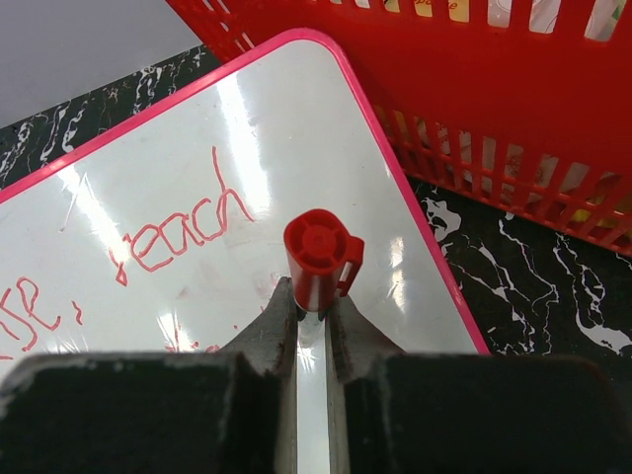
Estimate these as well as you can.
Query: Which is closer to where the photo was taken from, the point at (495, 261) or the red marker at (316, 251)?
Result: The red marker at (316, 251).
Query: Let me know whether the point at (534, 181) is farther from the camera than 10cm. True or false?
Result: True.
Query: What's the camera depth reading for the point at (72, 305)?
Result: Approximately 23.0cm.
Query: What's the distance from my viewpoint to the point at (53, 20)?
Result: Approximately 49.3cm.
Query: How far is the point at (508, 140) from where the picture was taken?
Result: Approximately 21.4cm.
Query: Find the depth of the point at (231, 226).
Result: Approximately 21.6cm.
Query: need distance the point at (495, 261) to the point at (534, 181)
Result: Approximately 7.8cm.
